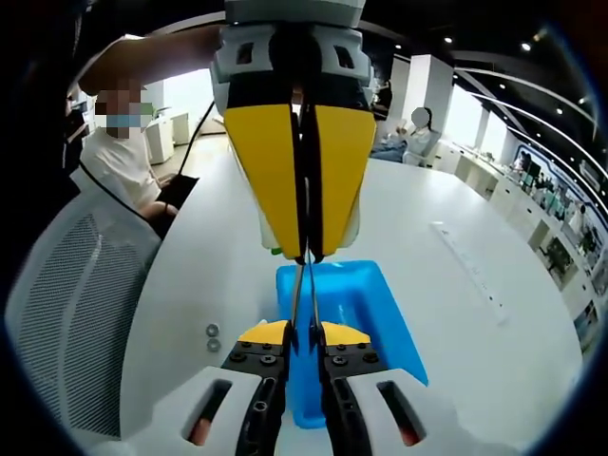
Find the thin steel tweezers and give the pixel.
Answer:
(296, 294)

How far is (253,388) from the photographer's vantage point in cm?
5.0

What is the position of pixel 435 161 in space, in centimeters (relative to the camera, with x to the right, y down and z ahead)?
(221.8, -122.4, 279.0)

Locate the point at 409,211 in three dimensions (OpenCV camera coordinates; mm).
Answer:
(258, -52, 454)

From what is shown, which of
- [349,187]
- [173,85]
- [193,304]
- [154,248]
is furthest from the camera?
[173,85]

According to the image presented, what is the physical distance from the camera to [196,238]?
1.007 ft

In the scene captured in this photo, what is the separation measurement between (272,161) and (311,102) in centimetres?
2.8

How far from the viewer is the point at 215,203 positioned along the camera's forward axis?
1.290 ft

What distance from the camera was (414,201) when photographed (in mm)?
501

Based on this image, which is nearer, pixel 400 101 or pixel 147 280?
pixel 147 280

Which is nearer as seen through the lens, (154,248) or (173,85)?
(154,248)

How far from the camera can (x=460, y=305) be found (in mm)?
242

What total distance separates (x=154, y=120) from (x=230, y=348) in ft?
13.157

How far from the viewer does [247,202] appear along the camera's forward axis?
40.7 cm

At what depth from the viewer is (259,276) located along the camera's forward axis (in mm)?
265

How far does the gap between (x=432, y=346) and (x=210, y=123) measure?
468.6 centimetres

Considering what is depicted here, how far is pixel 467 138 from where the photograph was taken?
2.979 meters

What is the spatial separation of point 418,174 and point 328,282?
2.351 feet
